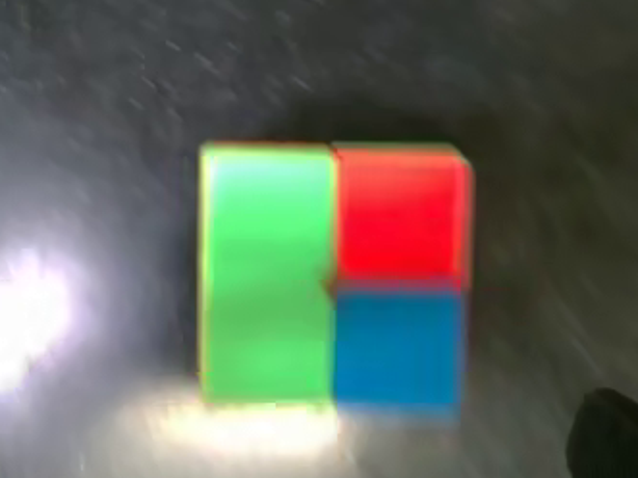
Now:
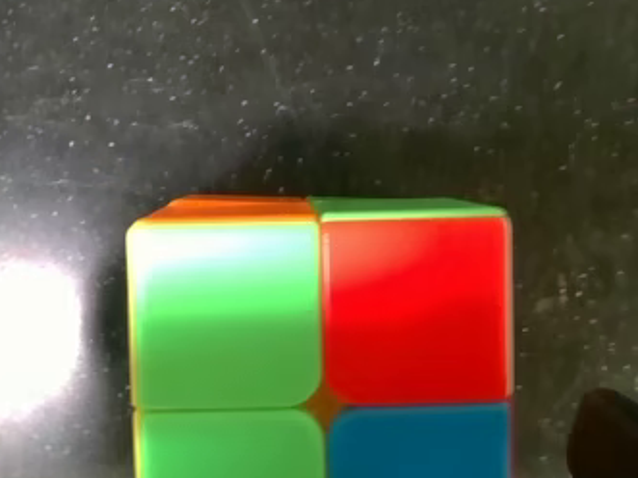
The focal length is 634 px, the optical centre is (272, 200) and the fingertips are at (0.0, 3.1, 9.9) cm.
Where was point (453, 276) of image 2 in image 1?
[428, 199]
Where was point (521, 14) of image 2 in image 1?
[495, 23]
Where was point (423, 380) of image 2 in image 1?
[403, 271]
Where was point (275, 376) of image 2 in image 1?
[301, 258]
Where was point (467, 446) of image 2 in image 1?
[431, 320]
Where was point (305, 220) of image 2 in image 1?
[325, 151]
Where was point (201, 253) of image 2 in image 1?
[251, 170]
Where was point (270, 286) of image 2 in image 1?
[300, 195]
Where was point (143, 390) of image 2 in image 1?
[210, 259]
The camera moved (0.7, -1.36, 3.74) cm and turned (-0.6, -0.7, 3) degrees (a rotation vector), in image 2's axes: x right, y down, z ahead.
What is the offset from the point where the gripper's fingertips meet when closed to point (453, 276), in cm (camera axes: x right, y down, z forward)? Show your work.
Same point in image 1: (428, 199)
Lens distortion: small
Without the rotation = (428, 199) rotated by (0.6, 0.7, -3) degrees = (436, 184)
Disparity in y = 184 − 276 = -92 px
Pixels from centre = 184 − 200 = -16 px
Depth = (focal length × move down − pixels from centre × move ahead) / disparity = (634 × (-1.36) − (-16) × 3.74) / (-92) = (-862.24 − (-59.84)) / (-92) = -802.4 / (-92) = 8.7 cm
Right of the camera = (x − centre x) × depth / focal length = (453 − 272) × 8.7 / 634 = 2.5 cm
Down from the camera = (y − centre y) × depth / focal length = (276 − 200) × 8.7 / 634 = 1.0 cm
Offset = (right, down, depth) − fingertips = (2.5, 1.0, 8.7) − (0.0, 3.1, 9.9) = (2.5, -2.1, -1.2) cm
Between the fingers? no
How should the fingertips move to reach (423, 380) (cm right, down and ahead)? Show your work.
Same point in image 1: (403, 271)
Lens distortion: small
Without the rotation = (403, 271) rotated by (0.6, 0.7, -3) degrees = (414, 257)
Disparity in y = 257 − 380 = -123 px
Pixels from centre = 257 − 200 = 57 px
Depth = (focal length × move down − pixels from centre × move ahead) / disparity = (634 × (-1.36) − 57 × 3.74) / (-123) = (-862.24 − 213.18) / (-123) = -1075.42 / (-123) = 8.7 cm
Right of the camera = (x − centre x) × depth / focal length = (423 − 272) × 8.7 / 634 = 2.1 cm
Down from the camera = (y − centre y) × depth / focal length = (380 − 200) × 8.7 / 634 = 2.5 cm
Offset = (right, down, depth) − fingertips = (2.1, 2.5, 8.7) − (0.0, 3.1, 9.9) = (2.1, -0.6, -1.2) cm
Between the fingers? maybe
